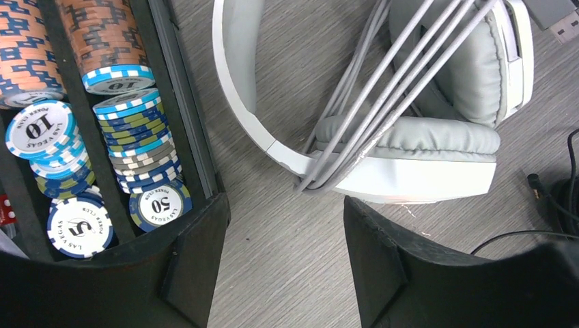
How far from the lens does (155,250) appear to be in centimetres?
7.5

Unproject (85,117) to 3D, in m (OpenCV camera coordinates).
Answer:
(-0.125, -0.030, 0.179)

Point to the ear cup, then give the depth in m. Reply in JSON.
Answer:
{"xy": [410, 137], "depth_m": 0.156}

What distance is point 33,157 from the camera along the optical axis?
0.567 ft

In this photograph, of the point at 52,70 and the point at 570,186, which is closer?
the point at 52,70

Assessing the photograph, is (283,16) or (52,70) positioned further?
(283,16)

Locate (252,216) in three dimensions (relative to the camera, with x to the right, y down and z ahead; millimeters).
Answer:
(-31, 42, 244)

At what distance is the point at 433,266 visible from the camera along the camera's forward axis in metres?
0.062

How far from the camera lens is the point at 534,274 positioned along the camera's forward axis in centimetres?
3.8

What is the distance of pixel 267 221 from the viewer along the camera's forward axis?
0.805 feet

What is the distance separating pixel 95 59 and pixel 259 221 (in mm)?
157

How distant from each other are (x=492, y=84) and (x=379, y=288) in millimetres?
139

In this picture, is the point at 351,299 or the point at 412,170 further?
the point at 351,299

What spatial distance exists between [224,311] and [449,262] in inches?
8.91

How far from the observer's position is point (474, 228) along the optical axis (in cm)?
26.0

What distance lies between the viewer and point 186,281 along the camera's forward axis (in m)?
0.088

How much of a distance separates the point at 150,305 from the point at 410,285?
62mm

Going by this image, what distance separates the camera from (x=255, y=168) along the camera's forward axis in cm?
24.2
